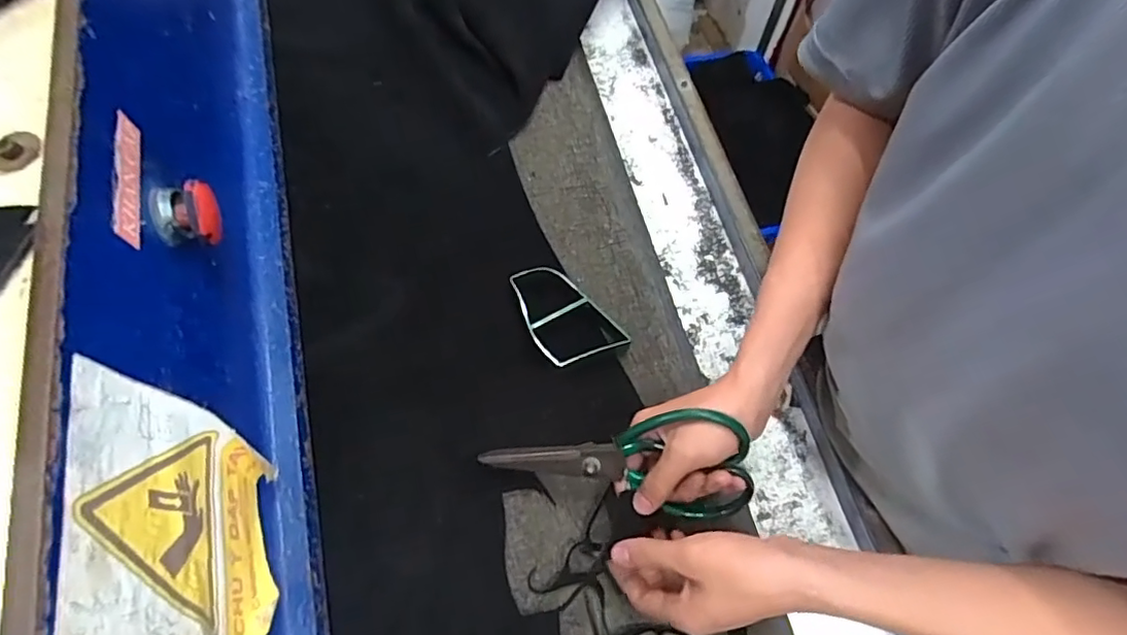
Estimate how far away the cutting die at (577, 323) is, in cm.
55.4
